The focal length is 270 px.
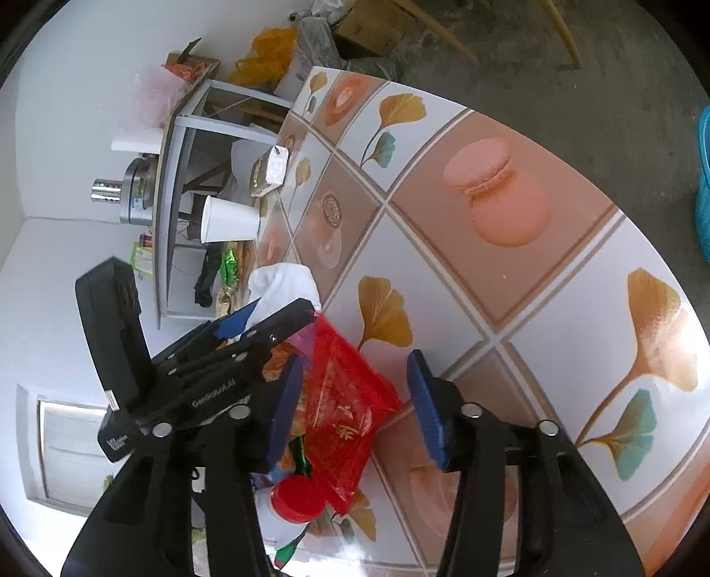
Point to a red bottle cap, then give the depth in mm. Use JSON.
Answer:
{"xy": [297, 499], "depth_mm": 152}

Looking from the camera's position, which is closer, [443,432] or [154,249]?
[443,432]

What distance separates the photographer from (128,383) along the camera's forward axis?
0.104 meters

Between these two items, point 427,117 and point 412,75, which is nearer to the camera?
point 427,117

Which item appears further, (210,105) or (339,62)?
(210,105)

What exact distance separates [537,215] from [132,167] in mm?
1250

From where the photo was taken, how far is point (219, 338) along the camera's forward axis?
20.4 centimetres

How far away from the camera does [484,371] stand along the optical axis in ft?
0.307

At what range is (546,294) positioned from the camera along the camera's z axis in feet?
0.260

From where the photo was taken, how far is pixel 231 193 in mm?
1306

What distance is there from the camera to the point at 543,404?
0.236 ft

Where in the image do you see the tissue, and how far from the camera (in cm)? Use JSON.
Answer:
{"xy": [286, 284], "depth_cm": 21.2}

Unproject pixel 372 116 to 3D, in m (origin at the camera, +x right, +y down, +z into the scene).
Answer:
(0.015, -0.135, 0.176)

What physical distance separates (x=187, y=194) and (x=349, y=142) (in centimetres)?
219.1

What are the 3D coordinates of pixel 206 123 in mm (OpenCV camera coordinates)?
(-421, -492, 591)

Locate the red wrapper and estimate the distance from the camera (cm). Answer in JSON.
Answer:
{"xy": [341, 399], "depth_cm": 12.8}

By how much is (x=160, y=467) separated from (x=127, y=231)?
9.476ft

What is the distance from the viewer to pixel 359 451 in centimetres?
12.1

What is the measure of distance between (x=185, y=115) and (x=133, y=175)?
428 millimetres

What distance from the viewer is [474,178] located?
0.110 metres
